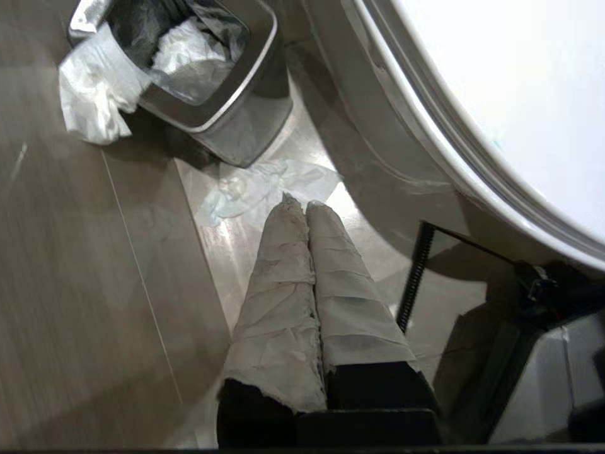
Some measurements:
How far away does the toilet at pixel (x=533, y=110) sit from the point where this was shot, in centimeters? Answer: Depth: 29.1 cm.
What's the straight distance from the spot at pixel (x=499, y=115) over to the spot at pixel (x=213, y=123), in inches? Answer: Looks like 11.3 in.
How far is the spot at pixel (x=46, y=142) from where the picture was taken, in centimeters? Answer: The depth is 36.2 cm.
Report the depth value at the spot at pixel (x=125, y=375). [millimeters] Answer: Depth: 350 mm.
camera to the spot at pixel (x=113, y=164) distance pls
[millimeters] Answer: 487 mm from the camera.
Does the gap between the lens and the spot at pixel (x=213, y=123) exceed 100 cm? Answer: no
